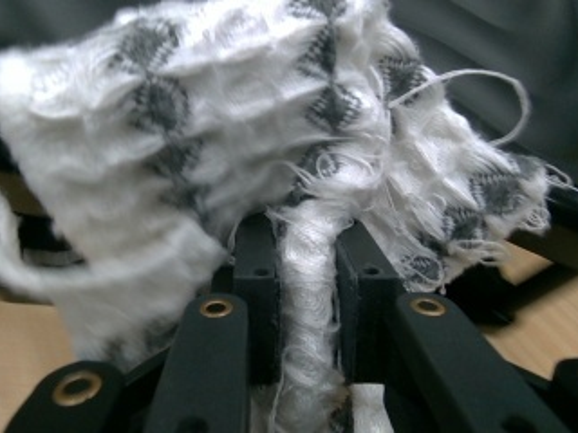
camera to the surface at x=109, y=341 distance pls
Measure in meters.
Approximately 0.095 m.
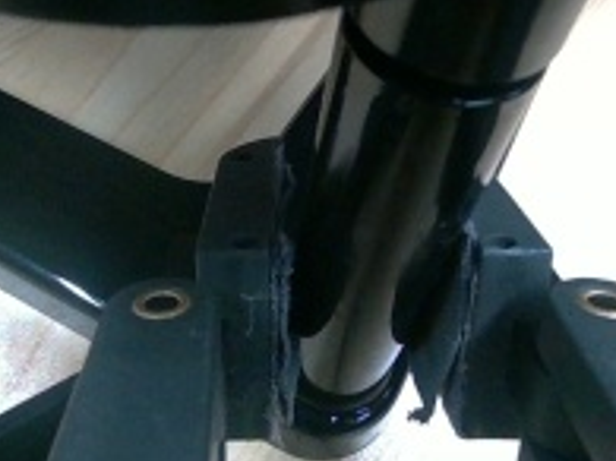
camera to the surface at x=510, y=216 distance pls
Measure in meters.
Approximately 0.086 m.
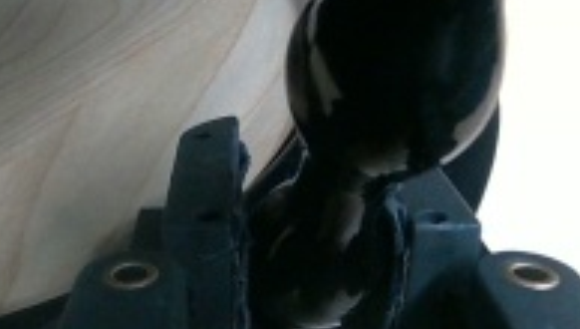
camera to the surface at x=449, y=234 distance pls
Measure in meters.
Approximately 0.082 m.
